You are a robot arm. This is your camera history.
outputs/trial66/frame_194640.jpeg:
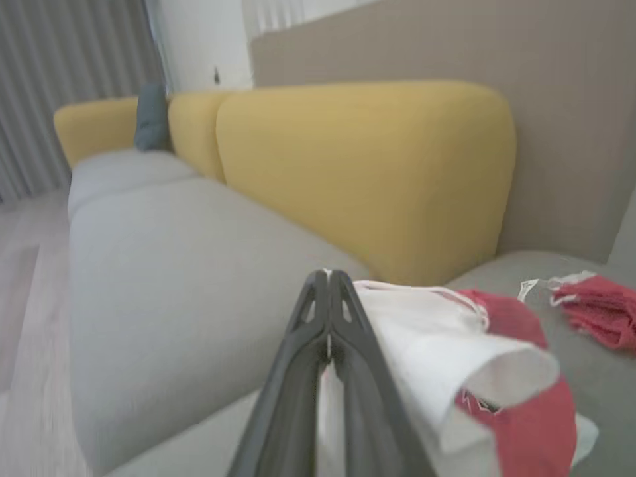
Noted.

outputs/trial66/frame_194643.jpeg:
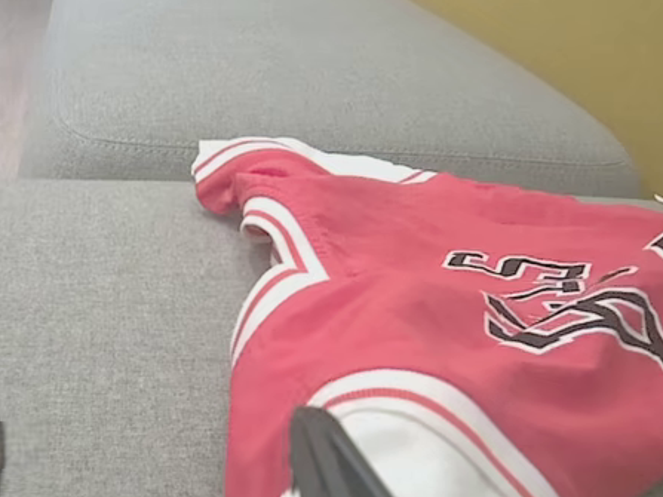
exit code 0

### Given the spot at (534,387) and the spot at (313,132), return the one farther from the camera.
The spot at (313,132).

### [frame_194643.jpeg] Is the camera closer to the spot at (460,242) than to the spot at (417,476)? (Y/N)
N.

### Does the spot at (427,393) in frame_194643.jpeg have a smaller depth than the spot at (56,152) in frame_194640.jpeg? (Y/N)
Y.

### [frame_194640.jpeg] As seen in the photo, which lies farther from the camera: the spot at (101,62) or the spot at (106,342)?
The spot at (101,62).

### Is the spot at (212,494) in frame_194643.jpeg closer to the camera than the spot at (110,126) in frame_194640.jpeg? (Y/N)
Y.

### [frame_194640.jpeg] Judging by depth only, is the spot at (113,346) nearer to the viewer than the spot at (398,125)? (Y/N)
Y.

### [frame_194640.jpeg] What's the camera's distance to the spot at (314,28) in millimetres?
1175 mm.

